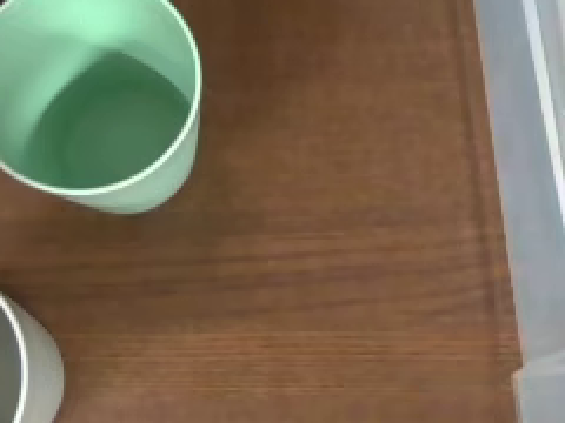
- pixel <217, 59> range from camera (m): 0.339
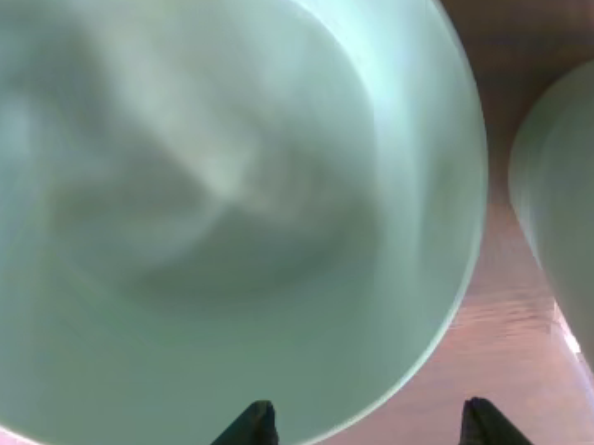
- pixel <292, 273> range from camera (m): 0.169
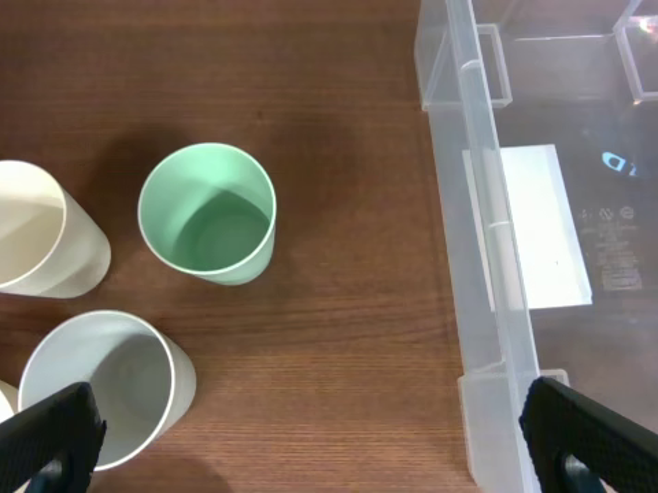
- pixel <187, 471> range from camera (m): 0.285
